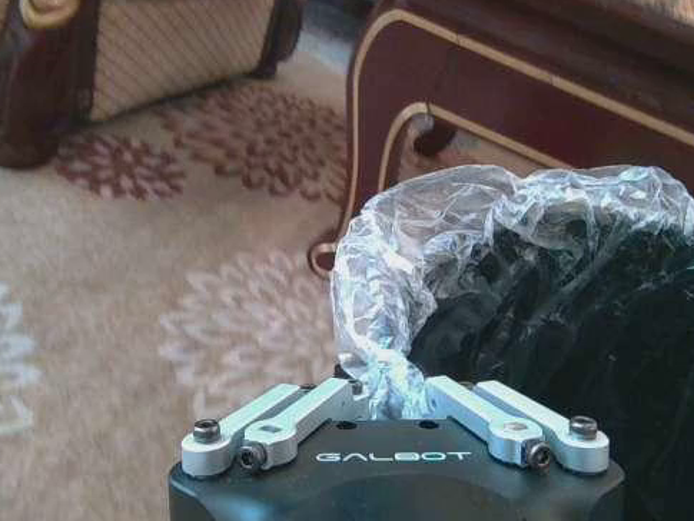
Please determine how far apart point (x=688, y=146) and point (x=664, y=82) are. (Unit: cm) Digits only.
8.3
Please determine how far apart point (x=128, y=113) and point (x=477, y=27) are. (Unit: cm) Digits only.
76.5
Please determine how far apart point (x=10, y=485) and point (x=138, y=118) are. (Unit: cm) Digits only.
80.7
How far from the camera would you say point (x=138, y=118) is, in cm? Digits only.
112.9
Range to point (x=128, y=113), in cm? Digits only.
113.2
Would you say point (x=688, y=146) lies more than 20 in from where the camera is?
Yes.
